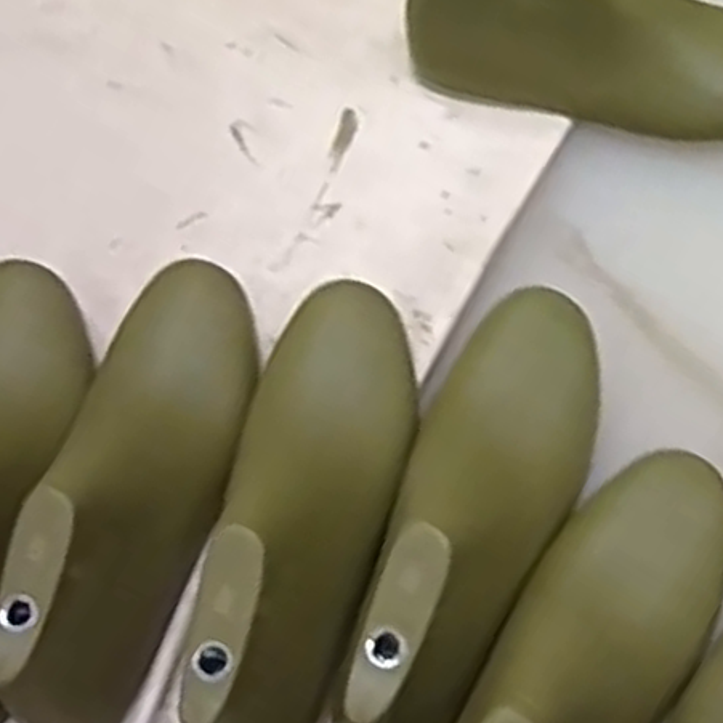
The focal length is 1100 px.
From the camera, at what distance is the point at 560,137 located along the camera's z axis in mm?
658

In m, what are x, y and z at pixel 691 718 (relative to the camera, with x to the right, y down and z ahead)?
(0.139, 0.150, 0.441)

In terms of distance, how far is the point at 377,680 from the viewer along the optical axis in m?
0.427

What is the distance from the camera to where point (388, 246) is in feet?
2.096

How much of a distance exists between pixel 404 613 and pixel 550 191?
29.3 cm

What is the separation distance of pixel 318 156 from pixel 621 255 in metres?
0.193

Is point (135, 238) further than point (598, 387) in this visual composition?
Yes

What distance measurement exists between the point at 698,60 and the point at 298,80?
0.241 metres

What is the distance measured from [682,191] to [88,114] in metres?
0.390

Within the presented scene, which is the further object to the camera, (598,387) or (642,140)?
(642,140)

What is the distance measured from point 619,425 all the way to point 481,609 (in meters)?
0.132

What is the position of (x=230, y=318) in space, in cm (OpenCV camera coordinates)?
(-6.8, -2.1, 58.8)

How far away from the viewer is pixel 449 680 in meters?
0.463

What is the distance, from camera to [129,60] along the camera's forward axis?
754mm

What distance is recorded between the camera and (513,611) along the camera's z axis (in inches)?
18.99

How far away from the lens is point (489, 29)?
2.076 ft

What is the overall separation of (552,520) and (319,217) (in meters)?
0.242

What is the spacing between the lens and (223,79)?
2.357ft

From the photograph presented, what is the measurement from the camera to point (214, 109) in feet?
2.312

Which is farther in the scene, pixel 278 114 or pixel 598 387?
pixel 278 114

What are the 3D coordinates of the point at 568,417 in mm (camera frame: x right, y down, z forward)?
(100, 28, 526)
